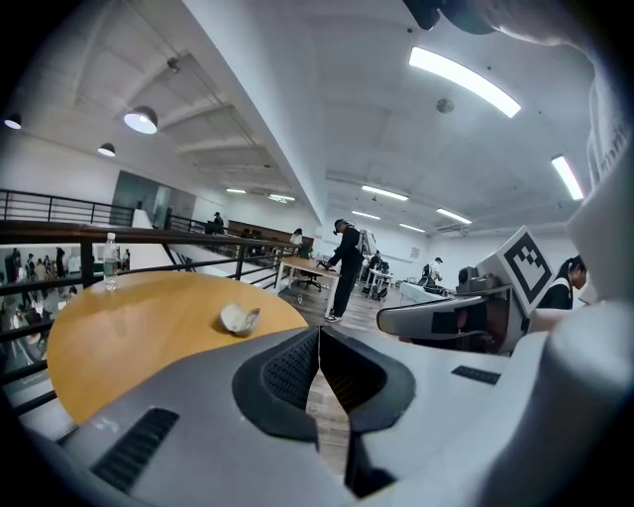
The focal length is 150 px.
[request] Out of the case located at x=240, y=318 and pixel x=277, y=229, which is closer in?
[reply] the case located at x=240, y=318
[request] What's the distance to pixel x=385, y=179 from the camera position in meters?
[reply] about 4.32 metres
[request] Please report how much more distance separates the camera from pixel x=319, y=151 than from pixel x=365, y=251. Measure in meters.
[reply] about 1.02 metres
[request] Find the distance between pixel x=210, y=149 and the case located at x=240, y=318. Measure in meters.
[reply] about 6.14 metres
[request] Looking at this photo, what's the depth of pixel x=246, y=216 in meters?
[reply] about 6.12 metres
